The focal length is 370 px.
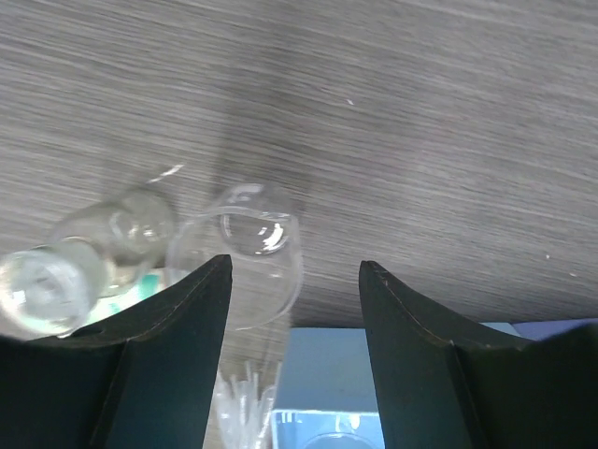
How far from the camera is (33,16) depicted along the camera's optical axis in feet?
0.620

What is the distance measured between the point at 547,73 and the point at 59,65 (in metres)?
0.260

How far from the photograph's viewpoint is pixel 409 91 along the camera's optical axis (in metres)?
0.195

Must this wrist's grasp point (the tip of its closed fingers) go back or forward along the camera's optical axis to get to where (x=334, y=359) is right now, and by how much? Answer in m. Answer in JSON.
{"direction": "forward", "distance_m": 0.053}

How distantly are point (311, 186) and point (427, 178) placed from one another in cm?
6.6

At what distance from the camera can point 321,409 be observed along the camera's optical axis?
17.1cm

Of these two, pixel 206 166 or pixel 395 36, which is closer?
pixel 395 36

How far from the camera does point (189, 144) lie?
20.7 cm

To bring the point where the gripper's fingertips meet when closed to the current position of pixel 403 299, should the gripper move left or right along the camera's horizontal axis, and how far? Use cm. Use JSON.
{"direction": "right", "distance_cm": 3.1}

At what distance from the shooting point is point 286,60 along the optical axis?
7.56 inches

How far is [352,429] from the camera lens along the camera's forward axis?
10.50 inches

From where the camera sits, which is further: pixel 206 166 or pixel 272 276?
pixel 272 276

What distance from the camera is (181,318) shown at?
0.090m

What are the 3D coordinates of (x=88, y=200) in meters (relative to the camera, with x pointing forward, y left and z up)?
(0.220, 0.129, 0.014)

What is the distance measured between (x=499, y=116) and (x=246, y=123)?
0.138 m

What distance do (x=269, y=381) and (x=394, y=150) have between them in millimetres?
177

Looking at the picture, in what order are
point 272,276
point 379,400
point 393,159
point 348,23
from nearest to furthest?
1. point 379,400
2. point 348,23
3. point 393,159
4. point 272,276

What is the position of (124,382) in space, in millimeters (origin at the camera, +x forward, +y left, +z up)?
(61, 30, -27)

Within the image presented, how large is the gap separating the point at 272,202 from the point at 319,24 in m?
0.098

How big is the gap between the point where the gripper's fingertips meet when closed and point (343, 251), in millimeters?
80

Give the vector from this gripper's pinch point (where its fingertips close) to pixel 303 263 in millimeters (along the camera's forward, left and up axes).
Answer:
(78, -5, -6)

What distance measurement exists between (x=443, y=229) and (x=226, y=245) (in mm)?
131

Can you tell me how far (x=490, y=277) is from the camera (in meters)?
0.227

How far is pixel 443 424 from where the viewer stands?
0.223 feet

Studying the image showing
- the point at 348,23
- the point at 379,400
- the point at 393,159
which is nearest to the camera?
the point at 379,400

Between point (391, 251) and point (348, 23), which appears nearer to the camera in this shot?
point (348, 23)

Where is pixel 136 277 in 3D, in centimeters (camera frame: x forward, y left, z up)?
(19.6, 8.8, -2.9)
